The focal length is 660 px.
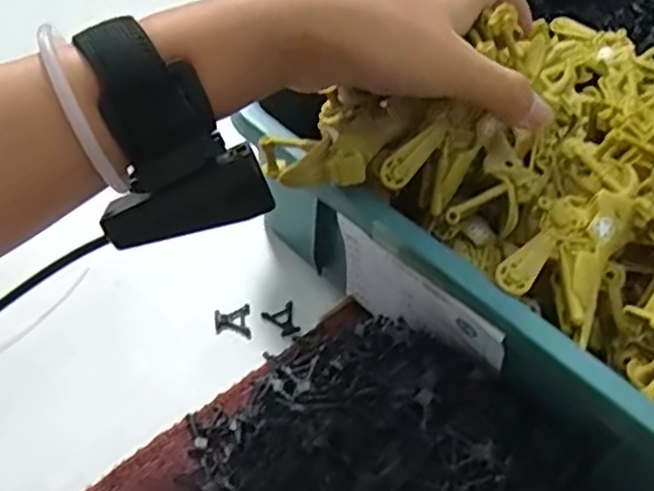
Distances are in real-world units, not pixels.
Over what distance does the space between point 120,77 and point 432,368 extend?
185mm

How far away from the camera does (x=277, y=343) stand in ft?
1.25

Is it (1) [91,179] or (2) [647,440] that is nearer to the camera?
(1) [91,179]

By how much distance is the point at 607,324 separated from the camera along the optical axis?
1.047ft

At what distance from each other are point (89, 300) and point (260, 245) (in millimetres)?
108

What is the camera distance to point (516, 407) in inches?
12.45

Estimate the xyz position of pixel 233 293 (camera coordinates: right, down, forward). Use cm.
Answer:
(-5.6, 2.9, 39.5)

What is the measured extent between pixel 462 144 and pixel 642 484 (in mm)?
181

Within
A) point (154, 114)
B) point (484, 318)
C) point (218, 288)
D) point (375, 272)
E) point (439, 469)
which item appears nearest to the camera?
point (154, 114)

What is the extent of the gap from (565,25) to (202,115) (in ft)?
1.27

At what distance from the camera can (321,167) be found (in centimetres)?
29.9

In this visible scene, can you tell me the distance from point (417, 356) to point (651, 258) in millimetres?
132

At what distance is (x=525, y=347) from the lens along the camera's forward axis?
307mm

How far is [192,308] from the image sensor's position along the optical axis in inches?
15.10

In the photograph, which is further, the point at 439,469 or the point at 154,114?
the point at 439,469

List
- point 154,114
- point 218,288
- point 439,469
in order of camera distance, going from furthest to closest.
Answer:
1. point 218,288
2. point 439,469
3. point 154,114

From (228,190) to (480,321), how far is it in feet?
0.43

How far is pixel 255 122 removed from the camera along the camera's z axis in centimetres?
36.0

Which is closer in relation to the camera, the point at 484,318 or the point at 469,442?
the point at 469,442

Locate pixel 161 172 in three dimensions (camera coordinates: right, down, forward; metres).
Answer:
(-0.067, -0.030, 0.267)

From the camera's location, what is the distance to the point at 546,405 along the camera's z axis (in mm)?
314

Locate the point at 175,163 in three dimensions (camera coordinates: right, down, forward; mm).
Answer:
(-61, -33, 266)

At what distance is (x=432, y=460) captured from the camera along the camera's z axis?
0.27m
